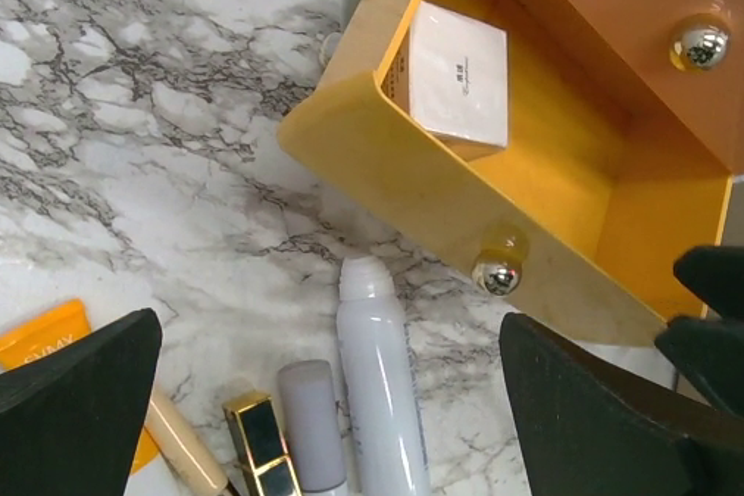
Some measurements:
To widen the gap between the white tube at 371,318 and the slim cream tube at 184,451 by nudging only the slim cream tube at 184,451, which side of the slim cream tube at 184,451 do you touch, left or right, in the camera's view? -> Right
If the slim cream tube at 184,451 were pushed straight away from the white tube at 371,318, which way would it move from the camera's view, left or right? -> Left
